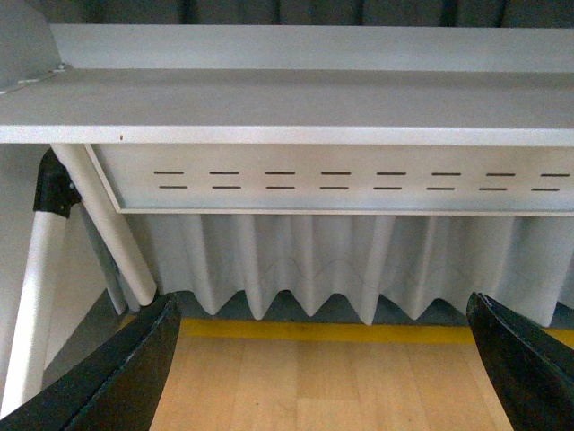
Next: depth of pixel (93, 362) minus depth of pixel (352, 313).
My estimate is -29.8 inches.
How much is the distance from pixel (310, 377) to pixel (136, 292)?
Close to 15.3 inches.
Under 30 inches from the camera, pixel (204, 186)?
yes
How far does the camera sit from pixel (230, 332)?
Looks like 31.4 inches.
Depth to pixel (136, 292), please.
Approximately 28.3 inches.
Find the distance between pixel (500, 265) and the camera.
It's 26.2 inches away.
